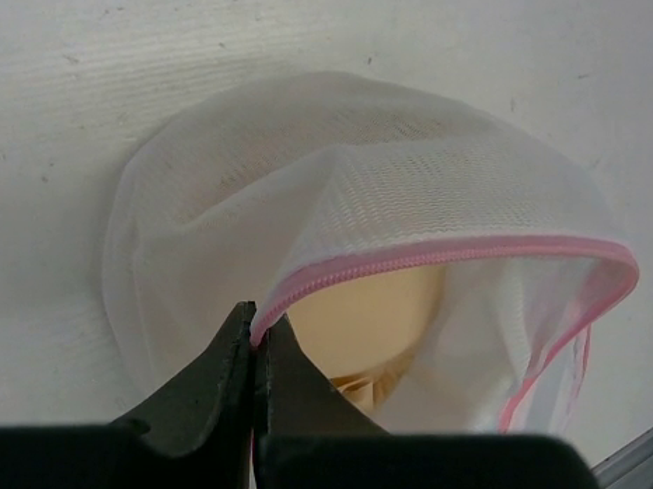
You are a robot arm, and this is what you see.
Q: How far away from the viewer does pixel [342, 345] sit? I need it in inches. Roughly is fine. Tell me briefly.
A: Maybe 10 in.
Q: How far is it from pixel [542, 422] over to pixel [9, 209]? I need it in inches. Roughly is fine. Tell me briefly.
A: Around 13 in, point to point.
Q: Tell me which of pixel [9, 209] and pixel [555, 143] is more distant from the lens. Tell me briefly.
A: Pixel [555, 143], it's more distant.
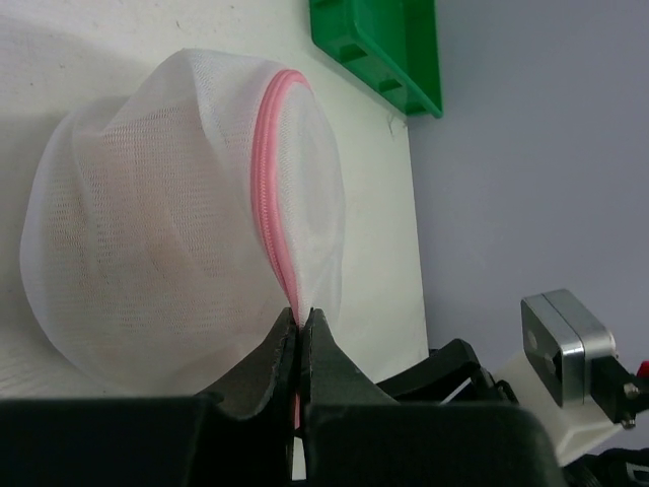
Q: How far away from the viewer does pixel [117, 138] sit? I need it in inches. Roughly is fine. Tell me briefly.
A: Maybe 6 in.
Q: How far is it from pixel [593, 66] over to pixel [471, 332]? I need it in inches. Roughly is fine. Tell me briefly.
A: Around 20 in, point to point.
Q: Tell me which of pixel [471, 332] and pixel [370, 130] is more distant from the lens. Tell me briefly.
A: Pixel [471, 332], it's more distant.
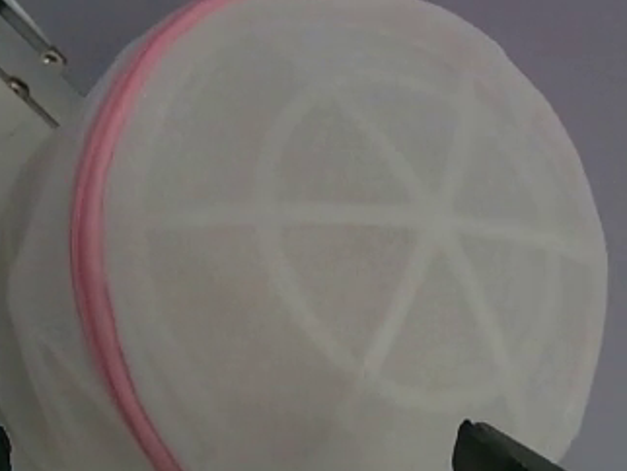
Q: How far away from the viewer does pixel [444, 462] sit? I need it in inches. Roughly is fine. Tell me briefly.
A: Maybe 7 in.
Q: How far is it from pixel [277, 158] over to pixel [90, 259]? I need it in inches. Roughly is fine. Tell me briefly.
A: Around 2 in, point to point.
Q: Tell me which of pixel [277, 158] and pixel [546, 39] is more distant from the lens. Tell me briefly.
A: Pixel [546, 39], it's more distant.
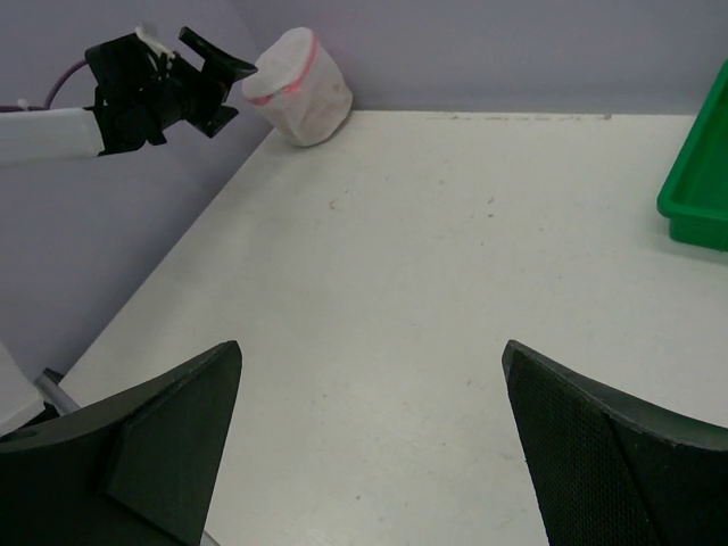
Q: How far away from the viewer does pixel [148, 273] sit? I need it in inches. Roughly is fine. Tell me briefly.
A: Maybe 34 in.
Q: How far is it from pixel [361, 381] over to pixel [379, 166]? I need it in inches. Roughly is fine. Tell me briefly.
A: Around 15 in, point to point.
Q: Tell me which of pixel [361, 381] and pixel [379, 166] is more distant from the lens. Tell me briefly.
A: Pixel [379, 166], it's more distant.
